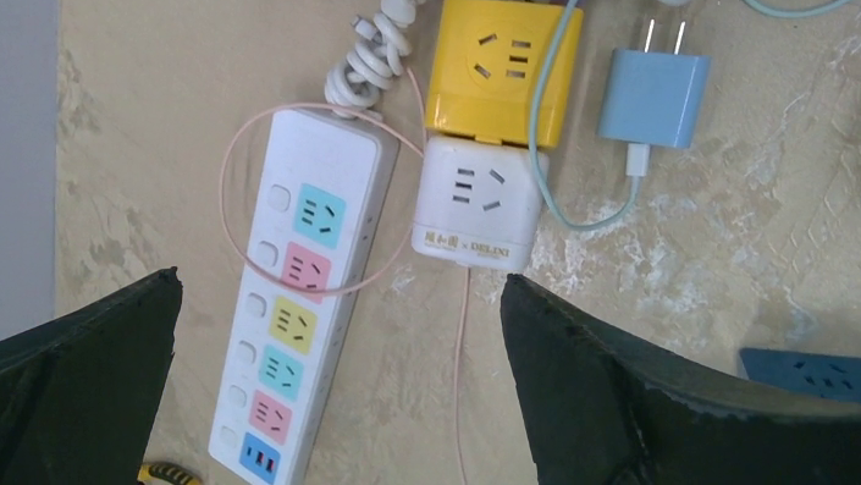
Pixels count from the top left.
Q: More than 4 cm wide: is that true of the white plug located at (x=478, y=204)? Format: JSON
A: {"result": true}
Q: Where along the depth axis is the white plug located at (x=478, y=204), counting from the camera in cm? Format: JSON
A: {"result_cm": 24.4}
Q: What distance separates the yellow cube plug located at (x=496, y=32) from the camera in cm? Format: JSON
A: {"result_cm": 22.3}
